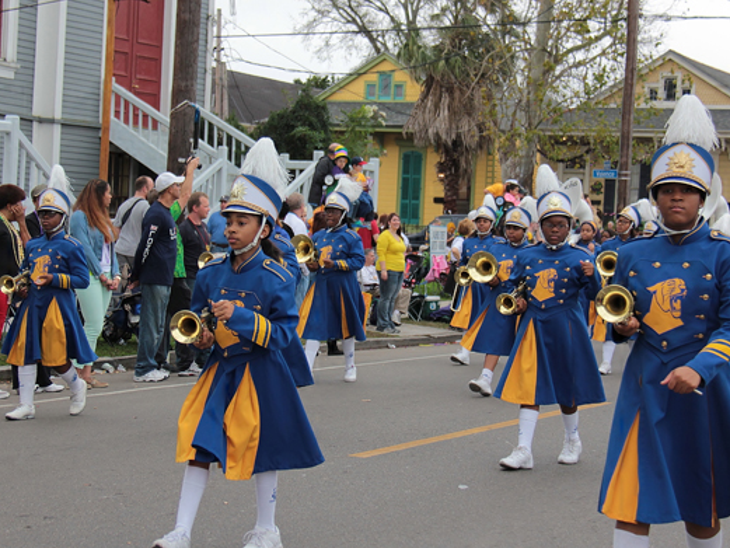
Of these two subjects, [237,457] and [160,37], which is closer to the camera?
[237,457]

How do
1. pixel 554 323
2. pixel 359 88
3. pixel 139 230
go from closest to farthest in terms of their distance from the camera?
pixel 554 323
pixel 139 230
pixel 359 88

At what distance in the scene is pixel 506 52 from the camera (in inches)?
1155

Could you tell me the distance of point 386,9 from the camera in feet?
145

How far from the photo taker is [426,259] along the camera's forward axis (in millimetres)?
23320

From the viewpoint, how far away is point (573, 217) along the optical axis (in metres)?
8.38

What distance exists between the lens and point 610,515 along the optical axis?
4.38 meters

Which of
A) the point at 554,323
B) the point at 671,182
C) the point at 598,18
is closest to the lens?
the point at 671,182

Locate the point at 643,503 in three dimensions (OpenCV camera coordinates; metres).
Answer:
(1.12, 0.92, 4.29)

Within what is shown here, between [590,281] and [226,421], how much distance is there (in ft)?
12.1

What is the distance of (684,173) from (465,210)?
105 feet

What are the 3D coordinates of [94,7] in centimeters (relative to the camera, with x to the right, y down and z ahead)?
(-505, -498, 1926)

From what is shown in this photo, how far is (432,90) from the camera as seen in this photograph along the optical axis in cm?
3452

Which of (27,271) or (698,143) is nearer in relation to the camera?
(698,143)

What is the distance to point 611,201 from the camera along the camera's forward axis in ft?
126

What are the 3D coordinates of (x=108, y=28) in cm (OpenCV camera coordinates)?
(-459, -440, 1847)

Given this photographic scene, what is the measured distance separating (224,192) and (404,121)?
22025mm

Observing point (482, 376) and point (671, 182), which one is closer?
point (671, 182)

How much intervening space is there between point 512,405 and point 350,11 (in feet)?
120

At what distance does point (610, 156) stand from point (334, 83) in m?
15.5

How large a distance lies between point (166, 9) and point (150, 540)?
17.2 meters

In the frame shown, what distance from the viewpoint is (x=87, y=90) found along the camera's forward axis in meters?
19.4

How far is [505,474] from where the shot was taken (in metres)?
7.57
